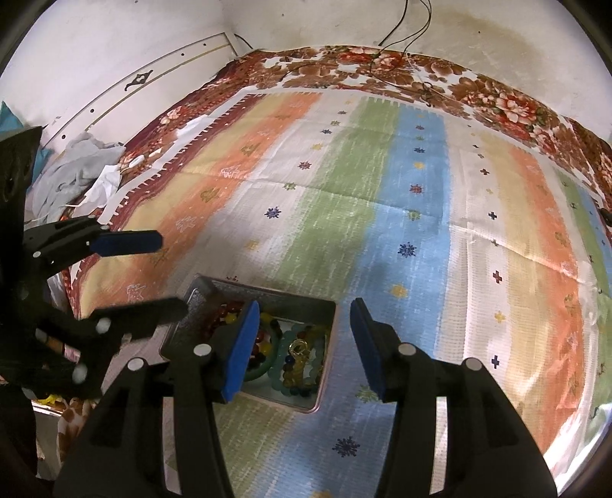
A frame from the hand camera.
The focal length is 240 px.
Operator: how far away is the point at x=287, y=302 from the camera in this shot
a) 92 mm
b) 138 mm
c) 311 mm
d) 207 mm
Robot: d) 207 mm
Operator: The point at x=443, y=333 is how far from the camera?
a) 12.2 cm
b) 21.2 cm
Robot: b) 21.2 cm
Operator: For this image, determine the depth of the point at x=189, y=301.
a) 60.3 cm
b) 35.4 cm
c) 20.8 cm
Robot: c) 20.8 cm
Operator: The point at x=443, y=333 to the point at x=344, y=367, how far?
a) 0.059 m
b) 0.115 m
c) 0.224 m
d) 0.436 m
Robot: b) 0.115 m
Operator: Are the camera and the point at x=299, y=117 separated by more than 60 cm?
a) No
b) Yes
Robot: a) No
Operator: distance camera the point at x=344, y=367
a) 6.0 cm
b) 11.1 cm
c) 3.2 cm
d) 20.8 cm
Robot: d) 20.8 cm
